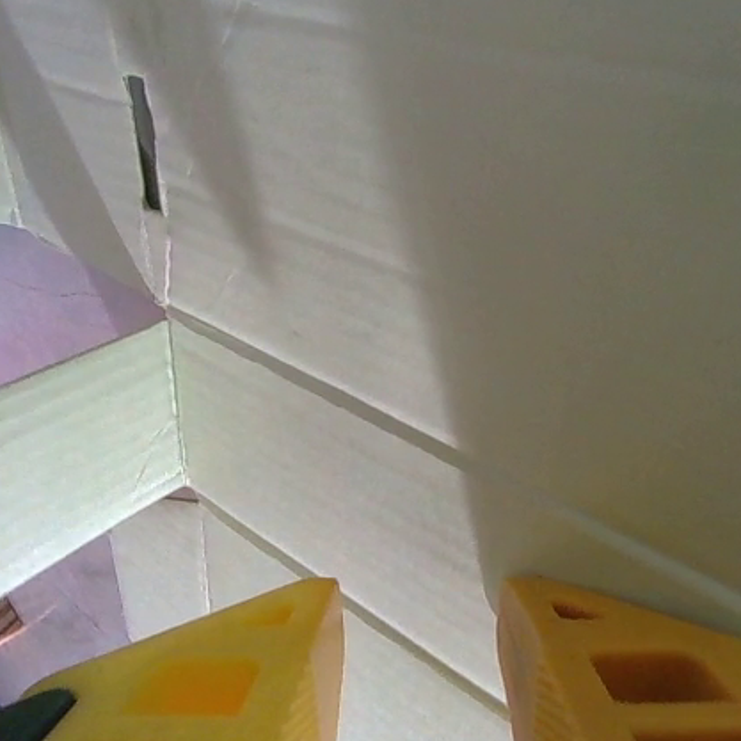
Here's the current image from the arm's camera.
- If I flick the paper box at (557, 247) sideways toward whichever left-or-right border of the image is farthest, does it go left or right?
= left
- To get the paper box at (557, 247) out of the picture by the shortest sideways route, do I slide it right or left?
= right
